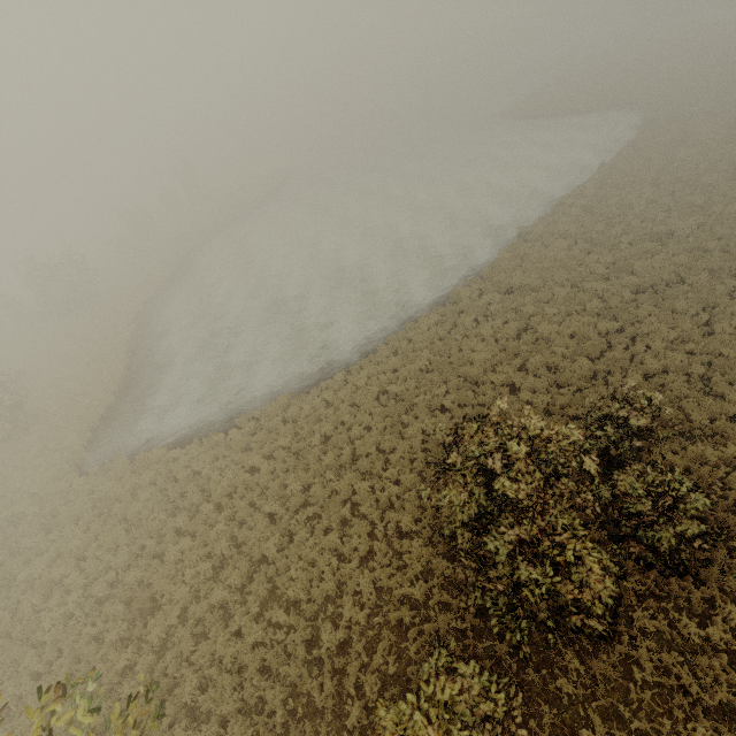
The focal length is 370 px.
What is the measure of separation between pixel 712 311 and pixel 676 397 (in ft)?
15.5

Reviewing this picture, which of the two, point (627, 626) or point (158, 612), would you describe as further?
point (158, 612)

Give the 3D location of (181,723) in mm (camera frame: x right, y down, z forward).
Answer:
(-4550, 8667, 8961)

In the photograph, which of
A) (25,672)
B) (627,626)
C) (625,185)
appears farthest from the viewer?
(625,185)

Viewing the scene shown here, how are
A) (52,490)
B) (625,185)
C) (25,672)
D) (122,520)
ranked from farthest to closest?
(625,185) > (52,490) > (122,520) > (25,672)

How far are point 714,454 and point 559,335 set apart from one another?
699 centimetres

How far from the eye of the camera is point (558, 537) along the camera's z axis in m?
7.23

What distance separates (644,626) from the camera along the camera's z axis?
815 cm

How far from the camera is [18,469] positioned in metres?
19.3

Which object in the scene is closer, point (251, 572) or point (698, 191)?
point (251, 572)

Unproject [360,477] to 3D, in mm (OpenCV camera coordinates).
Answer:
(-270, 3968, 13297)

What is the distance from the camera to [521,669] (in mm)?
8336

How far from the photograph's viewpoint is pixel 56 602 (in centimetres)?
1256

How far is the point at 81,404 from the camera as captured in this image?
22.2 meters

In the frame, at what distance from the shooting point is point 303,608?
416 inches

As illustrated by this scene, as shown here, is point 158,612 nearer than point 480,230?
Yes

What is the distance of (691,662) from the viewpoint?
7.67 metres

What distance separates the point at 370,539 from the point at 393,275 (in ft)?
58.3

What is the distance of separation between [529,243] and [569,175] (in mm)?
12439

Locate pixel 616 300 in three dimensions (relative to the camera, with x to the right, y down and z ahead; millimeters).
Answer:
(10714, -2895, 15836)

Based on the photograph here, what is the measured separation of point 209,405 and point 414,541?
528 inches

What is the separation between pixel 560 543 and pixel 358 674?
5.99 meters

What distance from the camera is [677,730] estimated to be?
7094 millimetres
